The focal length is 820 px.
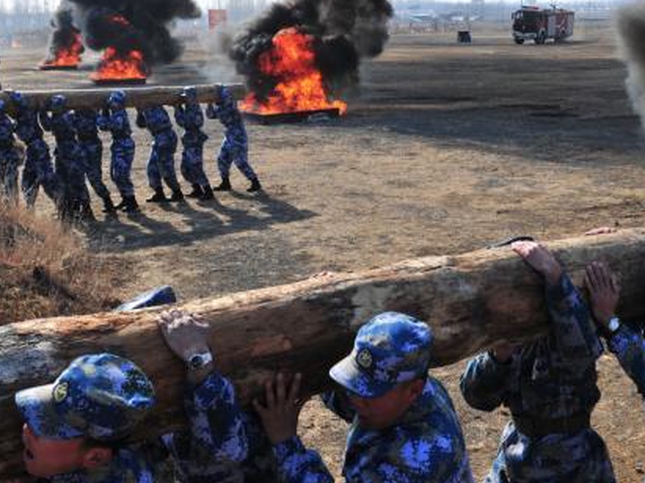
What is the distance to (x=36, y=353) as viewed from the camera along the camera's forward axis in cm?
311

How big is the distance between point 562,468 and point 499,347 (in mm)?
609

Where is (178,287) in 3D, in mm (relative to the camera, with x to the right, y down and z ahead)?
(-1669, 537, 10043)

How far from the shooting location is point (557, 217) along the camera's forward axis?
12.5m

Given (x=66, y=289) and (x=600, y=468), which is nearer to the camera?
(x=600, y=468)

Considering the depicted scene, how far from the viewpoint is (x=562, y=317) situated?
3.54 metres

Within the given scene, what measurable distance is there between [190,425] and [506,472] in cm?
161

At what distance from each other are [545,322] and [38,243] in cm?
757

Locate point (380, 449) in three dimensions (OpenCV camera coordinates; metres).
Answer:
(0.22, 0.77, 3.09)

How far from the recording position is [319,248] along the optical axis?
37.2 feet

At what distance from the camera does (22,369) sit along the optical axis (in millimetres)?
3056

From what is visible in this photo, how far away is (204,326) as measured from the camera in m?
3.22

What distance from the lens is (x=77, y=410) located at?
269 cm

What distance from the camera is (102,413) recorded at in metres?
2.69

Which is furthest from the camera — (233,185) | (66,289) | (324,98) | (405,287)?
(324,98)

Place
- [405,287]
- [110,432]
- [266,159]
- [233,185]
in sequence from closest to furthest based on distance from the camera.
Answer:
1. [110,432]
2. [405,287]
3. [233,185]
4. [266,159]

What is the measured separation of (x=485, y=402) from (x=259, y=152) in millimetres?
16703

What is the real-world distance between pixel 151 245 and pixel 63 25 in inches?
1724

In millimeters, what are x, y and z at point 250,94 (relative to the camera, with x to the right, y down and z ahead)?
(-2366, -4957, 27944)

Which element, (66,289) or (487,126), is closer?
(66,289)

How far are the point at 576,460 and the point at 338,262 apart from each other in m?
7.03

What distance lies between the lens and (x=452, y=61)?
163ft

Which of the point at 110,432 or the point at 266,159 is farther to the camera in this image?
the point at 266,159
